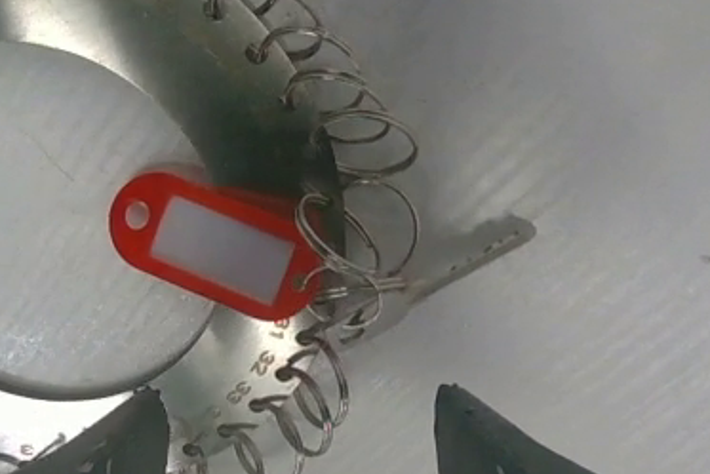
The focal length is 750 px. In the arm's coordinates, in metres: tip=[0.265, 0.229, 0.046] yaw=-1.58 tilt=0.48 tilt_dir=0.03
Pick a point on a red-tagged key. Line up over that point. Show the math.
Red-tagged key: at (231, 246)
Going straight down, the gripper lands at: (304, 337)
Offset right in the picture ~ -0.016 m
Offset up in the picture ~ 0.024 m
Picture right, in the arm's axes = (cos(yaw), sin(yaw)) = (cos(-1.58), sin(-1.58)) = (-0.009, -1.000)
Picture up, in the arm's axes = (-sin(yaw), cos(yaw)) = (1.000, -0.009)
Move = offset right * picture right + offset up * picture up = -0.016 * (-0.009, -1.000) + 0.024 * (1.000, -0.009) = (0.024, 0.016) m
Goal = tip + move = (0.265, 0.229) + (0.024, 0.016) = (0.289, 0.245) m
Distance to move = sqrt(0.024**2 + 0.016**2) = 0.029 m
Lined up before the move (within 0.02 m)? 0.029 >= 0.02, so no
